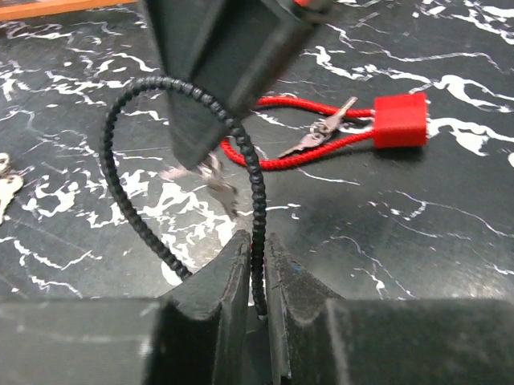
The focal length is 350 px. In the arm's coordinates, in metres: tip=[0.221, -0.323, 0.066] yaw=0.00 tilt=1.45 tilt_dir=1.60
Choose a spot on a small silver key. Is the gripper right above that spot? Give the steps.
Small silver key: at (10, 184)
Where the gripper would land: (257, 237)
Gap right in the picture ≈ -0.210 m
Gap up in the picture ≈ 0.088 m
Picture right, in the arm's axes = (cos(yaw), sin(yaw)) = (cos(0.00), sin(0.00)) = (1.000, 0.000)
Picture up, in the arm's axes = (-sin(yaw), cos(yaw)) = (0.000, 1.000)
Move = gap right × picture right + gap up × picture up = -0.210 × (1.000, 0.000) + 0.088 × (0.000, 1.000) = (-0.210, 0.088) m
Target = tip + move = (0.221, -0.323) + (-0.210, 0.088) = (0.011, -0.235) m
Length of the move = √((-0.210)² + 0.088²) = 0.228 m
Lined up (within 0.02 m)? 0.228 ≥ 0.02, so no
